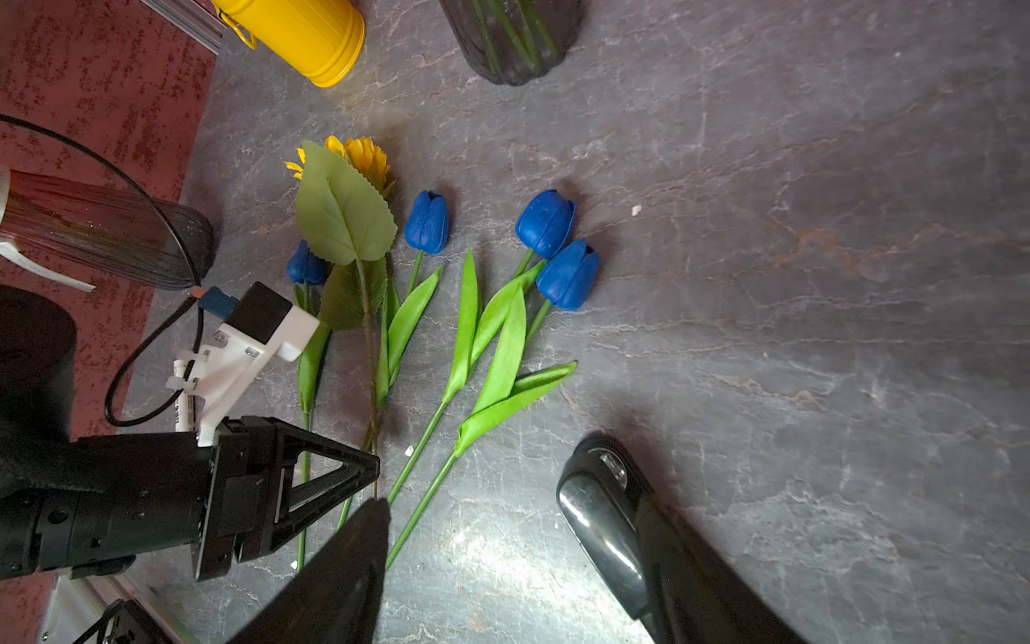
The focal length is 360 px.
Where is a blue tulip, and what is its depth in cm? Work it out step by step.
Location: (549, 216)
Edge pixels: (530, 248), (564, 198)
Apparent size = sqrt((564 - 530)^2 + (248 - 198)^2) = 60 px
Actual size ≈ 3.8 cm
Depth = focal length * actual size / apparent size = 360 * 3.8 / 60 = 22.8 cm
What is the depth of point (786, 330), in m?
0.199
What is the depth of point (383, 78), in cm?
38.0
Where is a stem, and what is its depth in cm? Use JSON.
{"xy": [431, 492], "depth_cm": 27.0}
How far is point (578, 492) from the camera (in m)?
0.174
